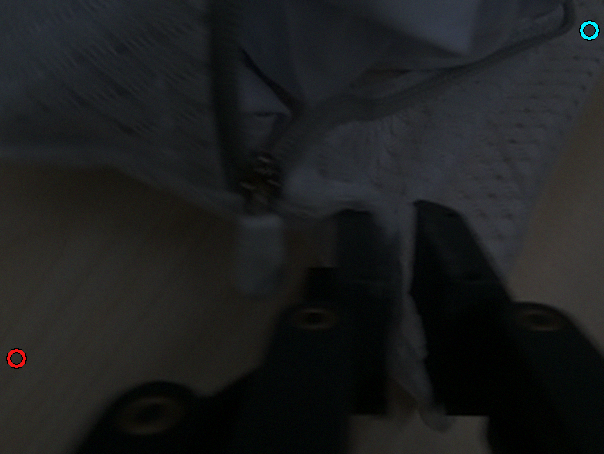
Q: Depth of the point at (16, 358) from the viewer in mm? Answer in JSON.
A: {"value_mm": 116}
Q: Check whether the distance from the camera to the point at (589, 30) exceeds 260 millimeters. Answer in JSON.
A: {"value": false}
